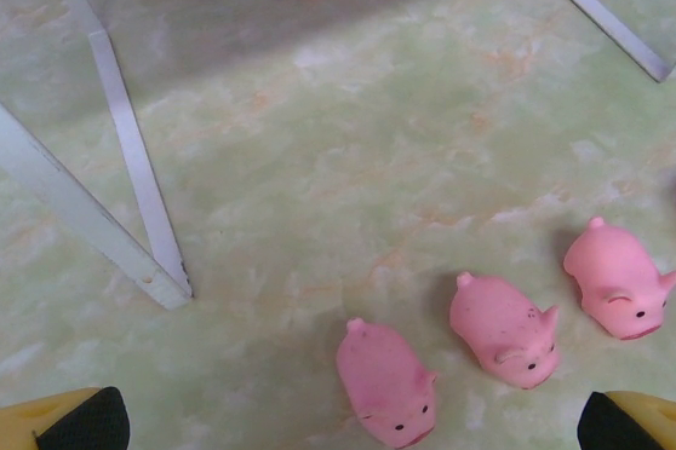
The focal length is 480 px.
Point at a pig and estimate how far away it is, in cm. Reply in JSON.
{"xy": [385, 384], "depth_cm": 17.1}
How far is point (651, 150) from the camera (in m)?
0.24
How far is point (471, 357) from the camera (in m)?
0.20
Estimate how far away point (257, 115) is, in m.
0.27
